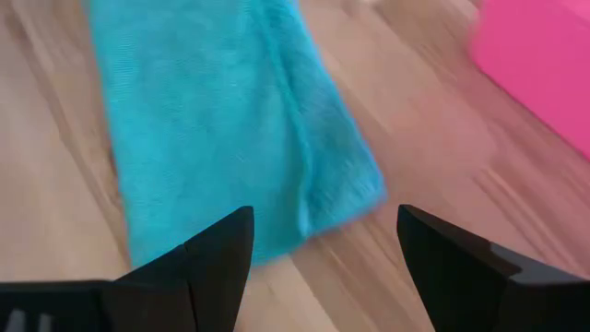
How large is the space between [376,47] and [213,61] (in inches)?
4.30

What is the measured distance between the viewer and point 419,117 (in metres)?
0.170

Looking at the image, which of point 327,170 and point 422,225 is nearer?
point 422,225

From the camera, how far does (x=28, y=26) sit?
260 mm

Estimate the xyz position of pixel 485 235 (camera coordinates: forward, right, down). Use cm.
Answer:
(15.0, 9.4, 3.4)

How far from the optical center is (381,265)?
0.520 feet

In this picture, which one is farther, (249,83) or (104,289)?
(249,83)

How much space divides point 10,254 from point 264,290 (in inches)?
7.65

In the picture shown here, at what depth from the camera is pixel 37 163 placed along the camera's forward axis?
0.226m

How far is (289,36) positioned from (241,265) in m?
0.155

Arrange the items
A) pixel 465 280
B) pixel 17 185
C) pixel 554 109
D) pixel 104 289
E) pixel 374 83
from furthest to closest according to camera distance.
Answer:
pixel 17 185 > pixel 374 83 > pixel 554 109 > pixel 465 280 > pixel 104 289

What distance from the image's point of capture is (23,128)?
9.31 inches

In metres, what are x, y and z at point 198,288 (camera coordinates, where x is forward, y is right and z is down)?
(0.061, -0.021, 0.025)

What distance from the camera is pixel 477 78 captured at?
0.548 ft

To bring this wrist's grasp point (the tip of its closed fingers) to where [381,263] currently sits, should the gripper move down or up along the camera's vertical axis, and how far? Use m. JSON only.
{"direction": "down", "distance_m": 0.032}

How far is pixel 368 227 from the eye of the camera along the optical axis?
0.164 metres

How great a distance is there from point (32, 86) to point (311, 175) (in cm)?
24.8

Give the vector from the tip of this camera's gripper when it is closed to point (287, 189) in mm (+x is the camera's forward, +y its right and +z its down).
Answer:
(67, -18, -6)

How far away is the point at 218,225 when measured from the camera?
0.086 meters

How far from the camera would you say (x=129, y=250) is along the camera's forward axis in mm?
193

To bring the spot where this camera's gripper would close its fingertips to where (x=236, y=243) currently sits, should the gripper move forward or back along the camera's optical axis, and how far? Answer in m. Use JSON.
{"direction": "back", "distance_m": 0.025}

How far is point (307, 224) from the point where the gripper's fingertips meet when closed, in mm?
62

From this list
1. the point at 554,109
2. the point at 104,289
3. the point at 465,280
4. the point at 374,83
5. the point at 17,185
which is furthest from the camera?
the point at 17,185

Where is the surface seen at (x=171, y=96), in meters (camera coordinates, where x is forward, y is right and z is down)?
(0.208, -0.089, -0.050)

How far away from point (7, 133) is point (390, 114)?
29.6 cm

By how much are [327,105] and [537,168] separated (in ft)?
0.378
